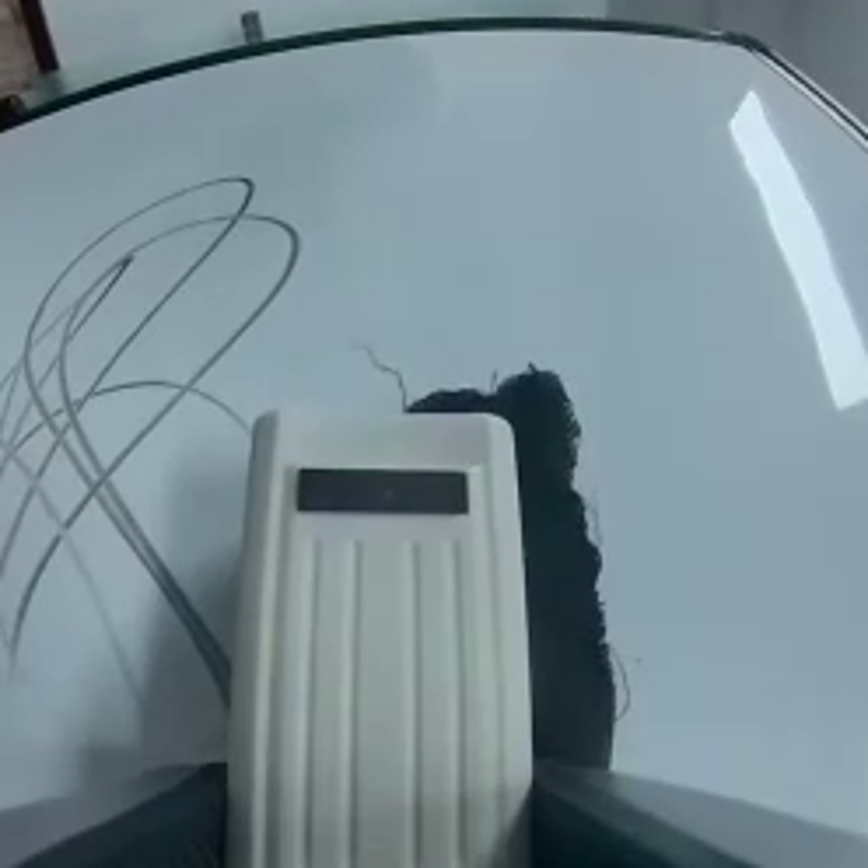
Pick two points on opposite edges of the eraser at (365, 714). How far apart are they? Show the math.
True size ~ 5.2 cm
Edge pixels: (232, 714), (530, 714)
Size in pixels = 530 - 232 = 298 px
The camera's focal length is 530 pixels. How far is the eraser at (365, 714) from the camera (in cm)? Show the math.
Distance = focal length * true size / size in pixels = 530 * 5.2 / 298 = 9.2 cm
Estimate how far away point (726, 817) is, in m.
0.06
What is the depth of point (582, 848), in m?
0.07
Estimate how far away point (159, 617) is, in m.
0.12
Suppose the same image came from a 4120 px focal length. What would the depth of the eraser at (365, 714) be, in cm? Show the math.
Distance = focal length * true size / size in pixels = 4120 * 5.2 / 298 = 71.9 cm
